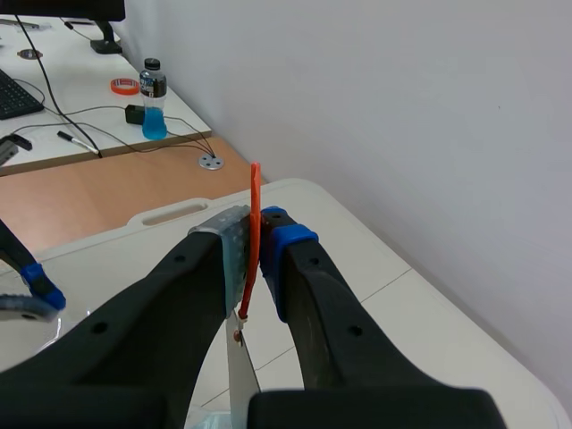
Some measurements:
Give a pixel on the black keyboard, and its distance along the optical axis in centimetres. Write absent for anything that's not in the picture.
(13, 94), 99 centimeters
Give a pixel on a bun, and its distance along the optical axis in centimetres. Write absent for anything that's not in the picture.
absent
